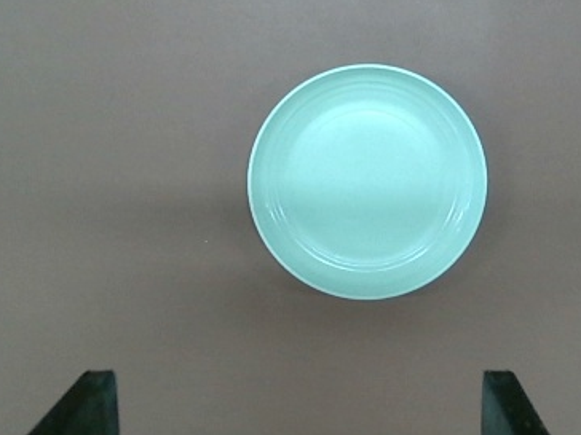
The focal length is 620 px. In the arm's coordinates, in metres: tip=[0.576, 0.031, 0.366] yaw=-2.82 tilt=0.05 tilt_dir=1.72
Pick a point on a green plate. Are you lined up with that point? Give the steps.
Green plate: pixel (369, 171)
Going straight down, the gripper lands at: (332, 165)
Error right in the image ≈ 0.032 m
Error up in the image ≈ -0.006 m
Image right, in the arm's axes = (cos(yaw), sin(yaw)) = (cos(-2.82), sin(-2.82)) = (-0.949, -0.316)
Image up, in the arm's axes = (-sin(yaw), cos(yaw)) = (0.316, -0.949)
Move = error right × image right + error up × image up = 0.032 × (-0.949, -0.316) + (-0.006) × (0.316, -0.949) = (-0.032, -0.004) m
Target = tip + move = (0.576, 0.031) + (-0.032, -0.004) = (0.544, 0.027) m
Distance to move = √((-0.032)² + (-0.004)²) = 0.032 m
Lined up (within 0.02 m)? 0.032 ≥ 0.02, so no
